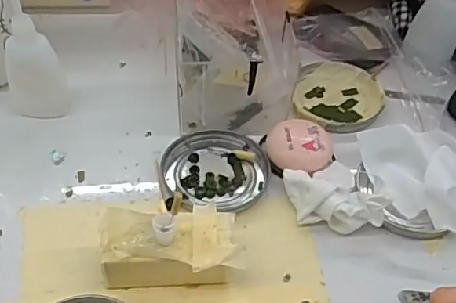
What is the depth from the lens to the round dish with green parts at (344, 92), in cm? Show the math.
Edge pixels: (292, 97), (384, 97)
Actual size across the line of sight ≈ 7.8 cm
Size in the image = 384 - 292 = 92 px
Focal length ≈ 520 px
Distance from the camera = focal length × actual size / size in the image = 520 × 7.8 / 92 = 44.1 cm
